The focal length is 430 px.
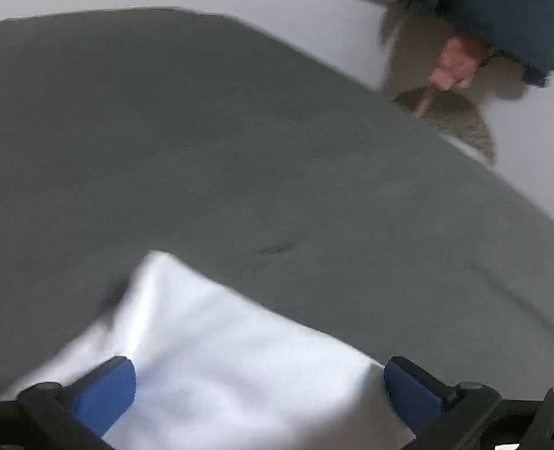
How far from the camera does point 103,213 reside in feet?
0.840

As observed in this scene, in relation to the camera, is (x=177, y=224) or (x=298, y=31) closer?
(x=177, y=224)

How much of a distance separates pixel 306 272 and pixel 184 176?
0.116 meters

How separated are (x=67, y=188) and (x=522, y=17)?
1.452 meters

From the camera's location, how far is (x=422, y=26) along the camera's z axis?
156.0 centimetres

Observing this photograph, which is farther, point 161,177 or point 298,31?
point 298,31

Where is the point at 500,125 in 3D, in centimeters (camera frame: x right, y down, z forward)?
(103.4, -48.1, 174.9)

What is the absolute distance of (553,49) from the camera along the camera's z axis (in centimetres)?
118.0

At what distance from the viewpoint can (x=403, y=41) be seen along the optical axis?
5.502 feet

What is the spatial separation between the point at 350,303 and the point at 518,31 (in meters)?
1.377

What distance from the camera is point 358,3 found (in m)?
1.212

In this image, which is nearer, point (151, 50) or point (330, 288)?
point (330, 288)

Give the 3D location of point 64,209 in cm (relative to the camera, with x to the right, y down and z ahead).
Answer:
(-13.4, -1.2, 24.6)

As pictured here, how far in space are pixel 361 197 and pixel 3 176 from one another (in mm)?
287

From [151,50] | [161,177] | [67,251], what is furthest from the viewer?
[151,50]

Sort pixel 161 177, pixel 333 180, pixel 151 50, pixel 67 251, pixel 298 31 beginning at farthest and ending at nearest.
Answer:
pixel 298 31, pixel 151 50, pixel 333 180, pixel 161 177, pixel 67 251

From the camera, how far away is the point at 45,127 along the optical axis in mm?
300

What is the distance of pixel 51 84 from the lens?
349 millimetres

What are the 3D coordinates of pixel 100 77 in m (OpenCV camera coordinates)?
(-0.174, -0.152, 0.384)

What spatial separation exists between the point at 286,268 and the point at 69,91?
262mm

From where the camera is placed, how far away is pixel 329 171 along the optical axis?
38.8 cm

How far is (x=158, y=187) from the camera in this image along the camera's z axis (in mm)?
291

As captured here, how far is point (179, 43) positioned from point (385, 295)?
0.438 m
